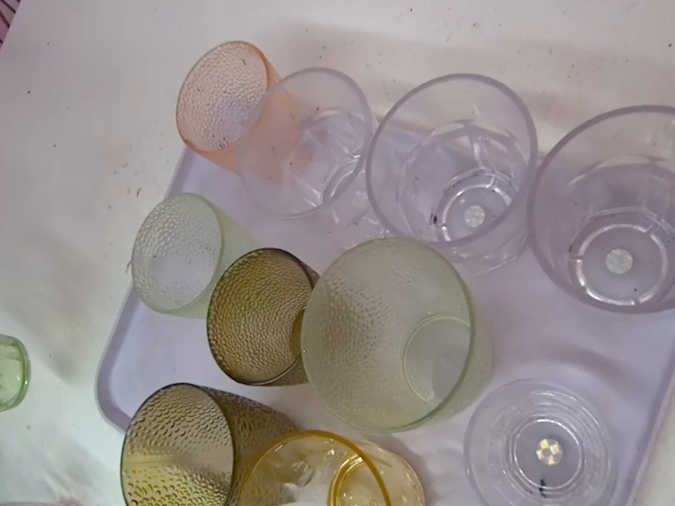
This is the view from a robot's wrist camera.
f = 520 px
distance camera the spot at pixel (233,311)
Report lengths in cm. Roughly 29.9 centimetres from the viewpoint.
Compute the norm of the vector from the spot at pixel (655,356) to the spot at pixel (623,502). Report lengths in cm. Approximately 7.3 centimetres.
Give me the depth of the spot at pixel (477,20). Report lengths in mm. Its depth is about 374 millimetres.
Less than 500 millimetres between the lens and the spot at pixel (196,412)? Yes
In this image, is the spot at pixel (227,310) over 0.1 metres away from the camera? Yes
